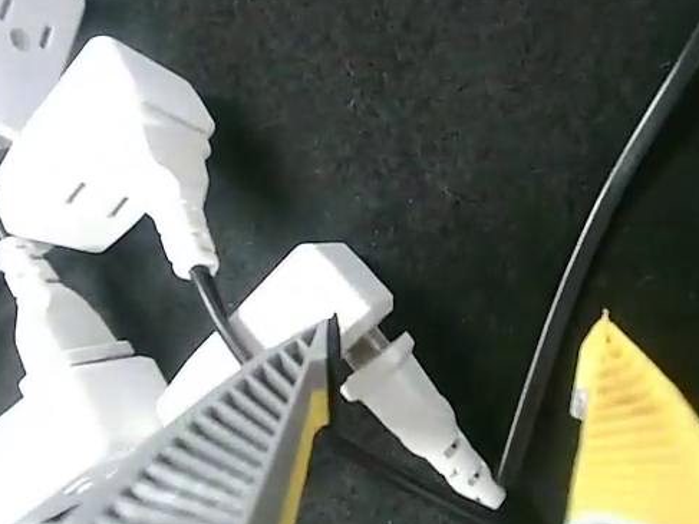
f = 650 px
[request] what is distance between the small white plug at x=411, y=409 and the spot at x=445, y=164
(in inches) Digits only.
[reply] 2.2
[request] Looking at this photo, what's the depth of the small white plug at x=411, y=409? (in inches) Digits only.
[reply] 5.3
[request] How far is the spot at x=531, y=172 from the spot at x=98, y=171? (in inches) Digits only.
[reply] 3.9
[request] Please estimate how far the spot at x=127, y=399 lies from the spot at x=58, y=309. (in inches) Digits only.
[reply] 1.1
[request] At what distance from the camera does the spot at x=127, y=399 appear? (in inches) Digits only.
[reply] 5.6
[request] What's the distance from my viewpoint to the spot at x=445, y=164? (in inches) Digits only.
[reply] 5.9
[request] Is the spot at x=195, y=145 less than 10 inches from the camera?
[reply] yes
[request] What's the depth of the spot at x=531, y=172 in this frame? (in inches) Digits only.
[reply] 5.7
